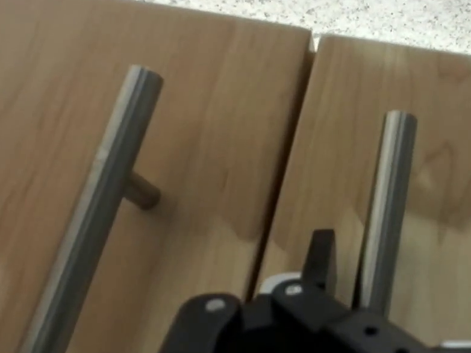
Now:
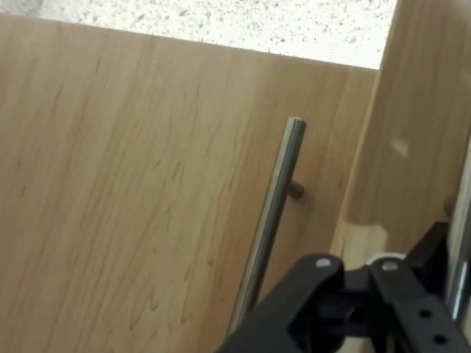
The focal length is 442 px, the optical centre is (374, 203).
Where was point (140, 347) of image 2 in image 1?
out of view
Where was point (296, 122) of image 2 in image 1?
[143, 73]
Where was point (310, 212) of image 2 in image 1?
[170, 229]
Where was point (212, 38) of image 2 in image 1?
hidden
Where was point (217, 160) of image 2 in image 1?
[6, 150]
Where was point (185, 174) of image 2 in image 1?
out of view
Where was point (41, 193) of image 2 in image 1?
out of view
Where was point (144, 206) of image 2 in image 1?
out of view
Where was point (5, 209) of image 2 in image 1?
out of view
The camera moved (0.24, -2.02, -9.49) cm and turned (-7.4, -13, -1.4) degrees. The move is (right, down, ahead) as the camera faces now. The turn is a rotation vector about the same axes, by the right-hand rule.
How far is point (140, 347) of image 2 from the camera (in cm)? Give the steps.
Same point in image 1: out of view, so can't triangulate
Estimated depth ≈ 28.6 cm
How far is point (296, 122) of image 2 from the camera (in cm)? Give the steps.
Same point in image 1: (143, 73)
Lens distortion: small
With the camera's turn undone = (143, 73) rotated by (7.4, 13, 1.4) degrees = (255, 18)
Parallax in y = 18 - 122 = -104 px
Pixels from centre = 18 - 203 = -185 px
Depth = (focal length × move down - pixels from centre × move ahead) / parallax = (442 × (-2.02) - (-185) × (-9.49)) / (-104) = (-892.84 - 1755.65) / (-104) = -2648.49 / (-104) = 25.5 cm
